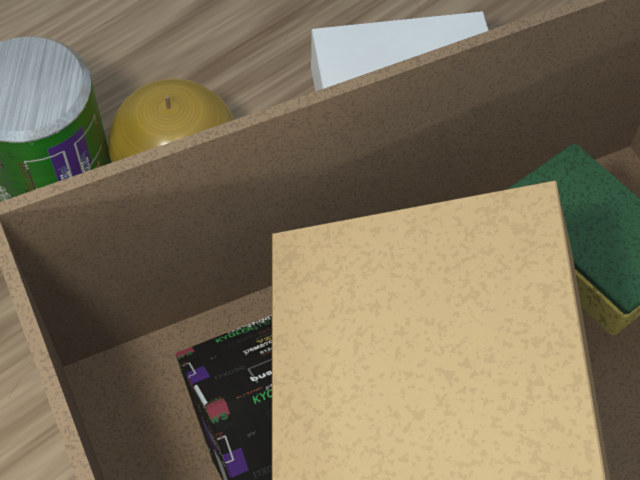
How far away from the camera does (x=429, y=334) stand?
51.6cm

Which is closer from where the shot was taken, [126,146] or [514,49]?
[514,49]

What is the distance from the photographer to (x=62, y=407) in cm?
47.1

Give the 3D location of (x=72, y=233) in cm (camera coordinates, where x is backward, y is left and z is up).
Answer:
(-55.5, 12.0, 0.3)

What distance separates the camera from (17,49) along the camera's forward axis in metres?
0.643

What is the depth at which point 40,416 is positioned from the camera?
0.649 meters

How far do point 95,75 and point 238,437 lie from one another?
323 millimetres

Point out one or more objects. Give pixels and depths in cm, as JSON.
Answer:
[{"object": "sponge", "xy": [598, 234], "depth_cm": 61.7}]

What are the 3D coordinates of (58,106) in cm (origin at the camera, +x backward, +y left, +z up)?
(-62.4, 14.3, 7.3)

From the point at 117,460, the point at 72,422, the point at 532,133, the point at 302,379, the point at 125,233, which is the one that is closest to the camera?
the point at 72,422

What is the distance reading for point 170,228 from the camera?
589 millimetres

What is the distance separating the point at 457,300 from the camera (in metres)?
0.521

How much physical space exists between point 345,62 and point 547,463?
341 mm

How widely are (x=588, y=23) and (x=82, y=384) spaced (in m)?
0.345

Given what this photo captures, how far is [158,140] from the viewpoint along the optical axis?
663 mm

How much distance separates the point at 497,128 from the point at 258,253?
0.505ft

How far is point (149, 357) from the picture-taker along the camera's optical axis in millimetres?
665

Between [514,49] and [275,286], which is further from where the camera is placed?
[514,49]
